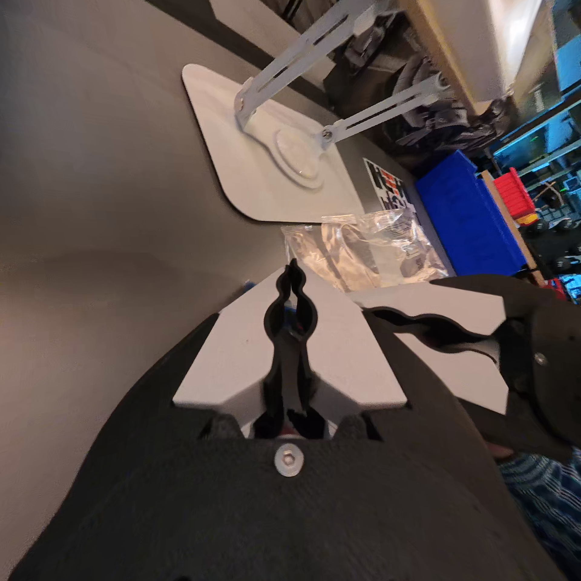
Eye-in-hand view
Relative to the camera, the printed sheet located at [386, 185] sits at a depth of 46.2 centimeters.
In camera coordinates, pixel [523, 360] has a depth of 12.8 centimeters.
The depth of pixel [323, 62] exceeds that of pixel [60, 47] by 31.7 centimeters.
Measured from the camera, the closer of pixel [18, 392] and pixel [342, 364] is pixel [342, 364].
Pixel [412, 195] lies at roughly 54.8 centimeters from the camera.
